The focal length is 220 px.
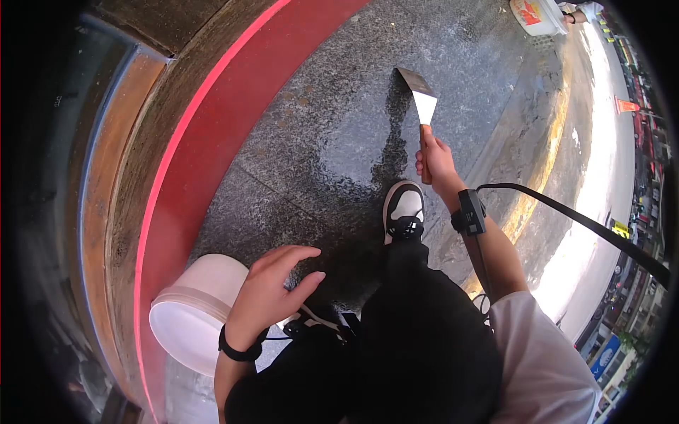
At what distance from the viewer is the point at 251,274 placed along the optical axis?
0.23 meters

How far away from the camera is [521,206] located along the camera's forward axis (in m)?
0.77

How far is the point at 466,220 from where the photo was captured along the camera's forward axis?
0.29m

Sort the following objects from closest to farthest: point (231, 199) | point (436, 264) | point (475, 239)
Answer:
1. point (475, 239)
2. point (231, 199)
3. point (436, 264)

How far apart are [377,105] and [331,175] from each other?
19.2 centimetres

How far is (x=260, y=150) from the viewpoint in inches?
16.69

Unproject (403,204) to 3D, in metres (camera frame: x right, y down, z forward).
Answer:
(0.123, -0.020, 0.458)

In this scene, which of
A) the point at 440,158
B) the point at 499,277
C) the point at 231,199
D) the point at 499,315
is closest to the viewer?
the point at 499,315

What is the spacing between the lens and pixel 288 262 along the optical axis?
9.39 inches

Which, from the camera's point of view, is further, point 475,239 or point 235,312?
point 475,239

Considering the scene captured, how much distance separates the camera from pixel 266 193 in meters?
0.45

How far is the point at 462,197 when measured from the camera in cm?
29.1

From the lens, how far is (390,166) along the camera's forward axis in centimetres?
48.9

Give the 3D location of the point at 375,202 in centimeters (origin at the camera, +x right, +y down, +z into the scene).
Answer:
(6.9, -2.6, 50.7)

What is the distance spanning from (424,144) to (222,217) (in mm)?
465

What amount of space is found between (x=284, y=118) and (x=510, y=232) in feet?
3.29

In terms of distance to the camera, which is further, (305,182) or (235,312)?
(305,182)

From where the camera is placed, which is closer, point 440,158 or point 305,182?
point 440,158

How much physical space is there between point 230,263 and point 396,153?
1.529 feet

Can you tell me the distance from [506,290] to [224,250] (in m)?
0.58

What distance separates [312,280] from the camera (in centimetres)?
25.2

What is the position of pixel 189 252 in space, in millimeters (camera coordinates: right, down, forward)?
(-407, 101, 448)

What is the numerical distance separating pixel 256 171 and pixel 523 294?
20.68 inches
